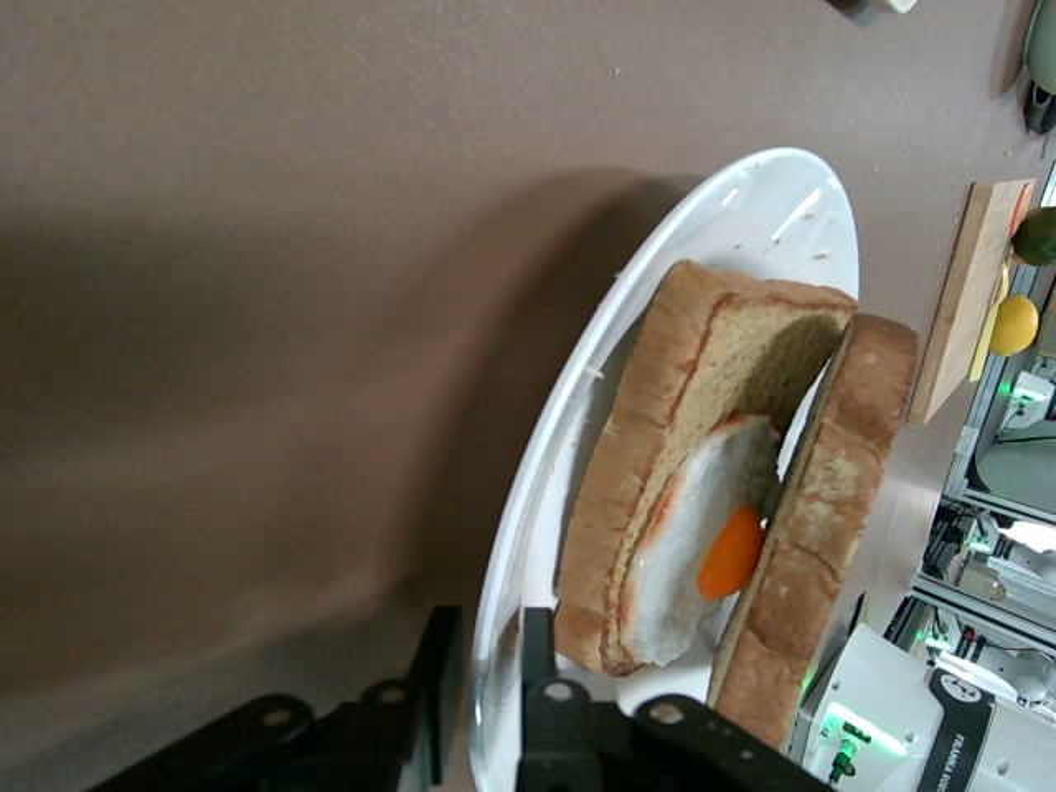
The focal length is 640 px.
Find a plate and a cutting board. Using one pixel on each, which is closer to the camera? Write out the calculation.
Plate: pixel (771, 215), depth: about 18.9 cm
Cutting board: pixel (980, 251), depth: about 62.8 cm
Depths: 18.9 < 62.8
Closer: plate
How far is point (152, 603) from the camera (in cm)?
10.9
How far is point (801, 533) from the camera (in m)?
0.165
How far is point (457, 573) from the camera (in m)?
0.169
